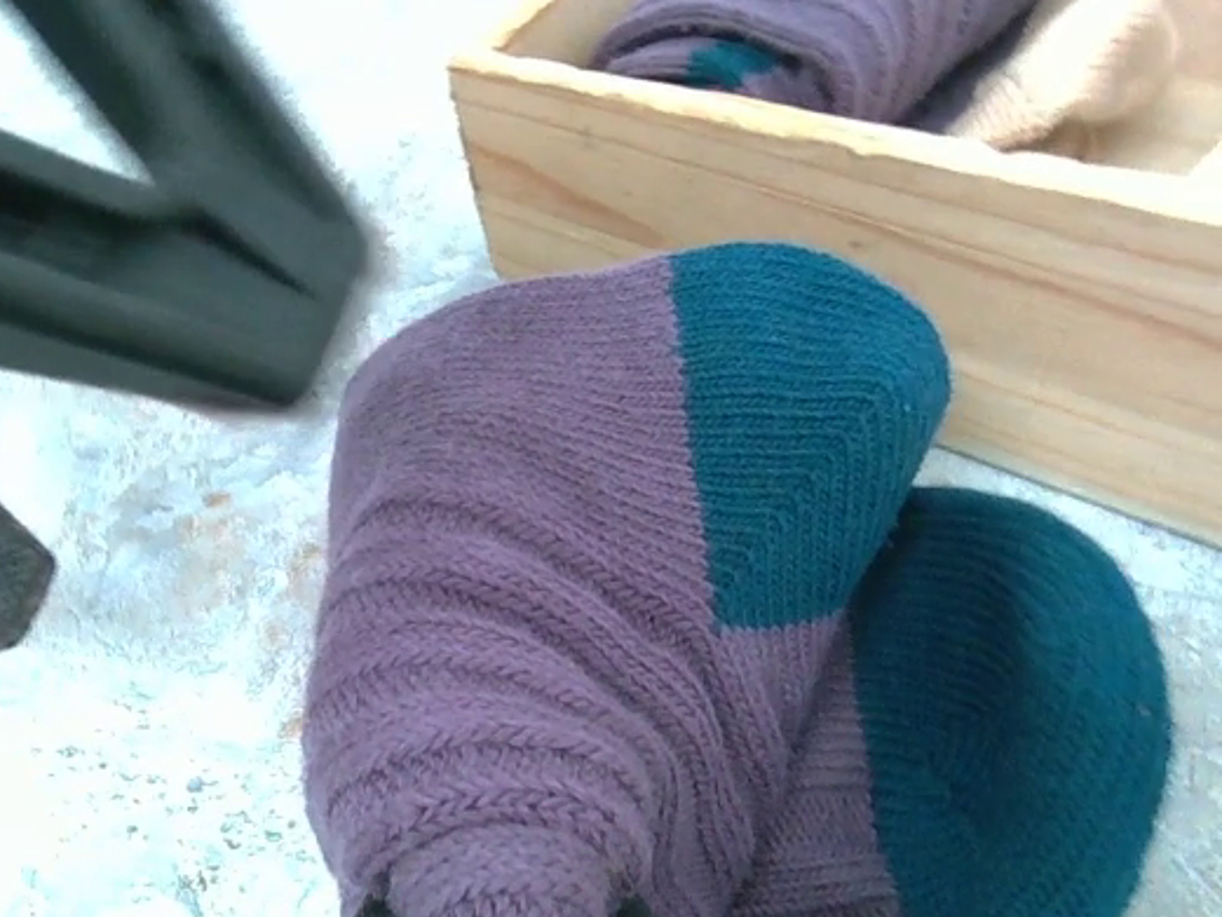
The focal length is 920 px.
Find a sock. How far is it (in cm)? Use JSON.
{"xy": [859, 59], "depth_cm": 13.9}
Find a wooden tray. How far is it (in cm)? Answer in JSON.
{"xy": [1068, 275], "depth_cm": 11.6}
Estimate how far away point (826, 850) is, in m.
0.110
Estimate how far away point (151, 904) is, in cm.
13.4
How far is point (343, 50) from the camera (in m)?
0.282
